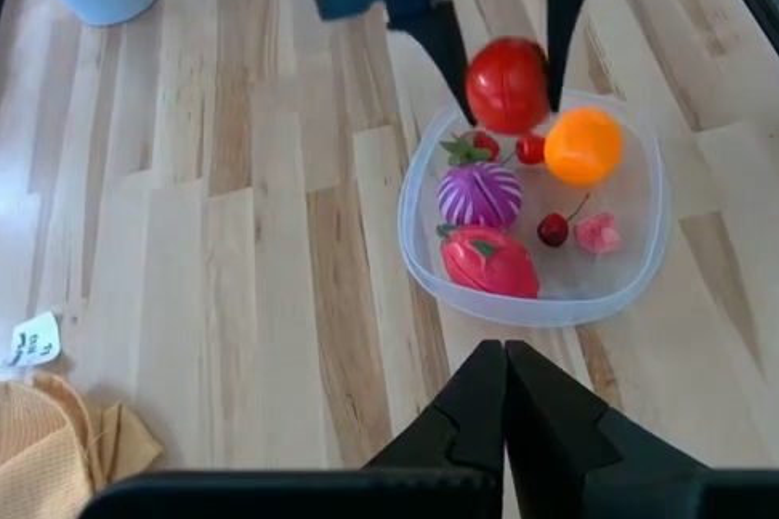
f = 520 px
> If only the left half of the picture were kept, would the orange fruit located at <582, 141> be cropped out?
yes
> If the photo were mistakenly rotated 180 degrees and then flipped top-to-bottom, which side of centre would the red tomato located at <508, 98> be on, right or left?
left
> In a selfie-style mirrored version of this photo, is the yellow-tan cloth located at <63, 447> on the left side?
no
> The red tomato located at <508, 98> would end up on which side, right or left, if the picture were turned through 360°?
right
